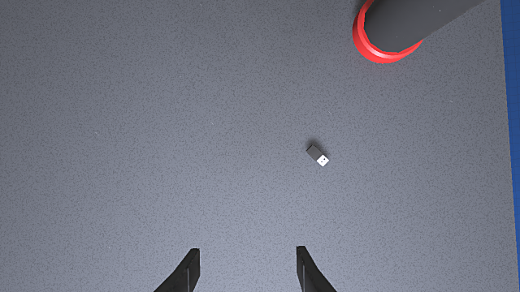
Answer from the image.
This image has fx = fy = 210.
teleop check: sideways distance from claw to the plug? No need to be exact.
9 cm right.
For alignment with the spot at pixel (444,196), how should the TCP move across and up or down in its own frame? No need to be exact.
27 cm right; 1 cm up.
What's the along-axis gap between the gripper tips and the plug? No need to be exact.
13 cm.
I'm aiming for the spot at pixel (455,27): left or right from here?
Right.
